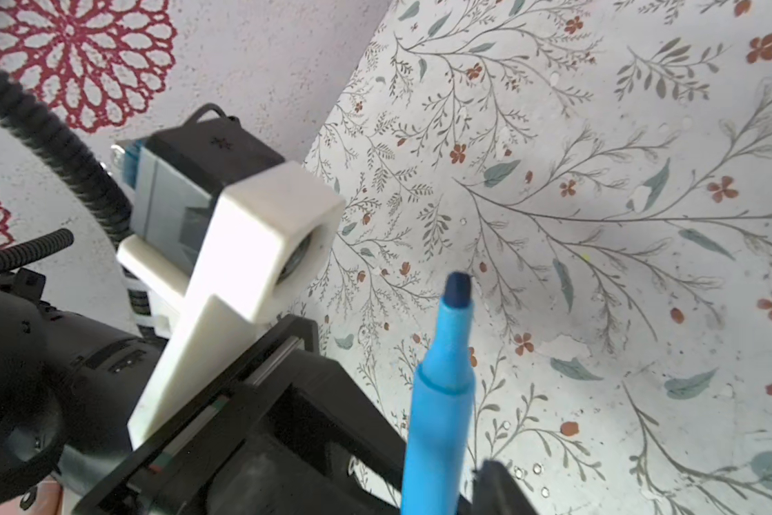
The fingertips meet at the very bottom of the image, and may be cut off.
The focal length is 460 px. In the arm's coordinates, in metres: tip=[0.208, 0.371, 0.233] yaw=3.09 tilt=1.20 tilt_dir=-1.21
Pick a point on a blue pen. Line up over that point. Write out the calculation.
Blue pen: pixel (445, 379)
Where the gripper would land: (451, 491)
Error right in the image ≈ 0.012 m
Error up in the image ≈ 0.020 m
Image right, in the arm's axes = (cos(yaw), sin(yaw)) = (cos(3.09), sin(3.09)) = (-0.999, 0.052)
Image up, in the arm's axes = (-sin(yaw), cos(yaw)) = (-0.052, -0.999)
Move = error right × image right + error up × image up = 0.012 × (-0.999, 0.052) + 0.020 × (-0.052, -0.999) = (-0.013, -0.019) m
Goal = tip + move = (0.208, 0.371) + (-0.013, -0.019) = (0.195, 0.352) m
Distance to move = √((-0.013)² + (-0.019)²) = 0.023 m
Lined up before the move (within 0.02 m)? 0.023 ≥ 0.02, so no
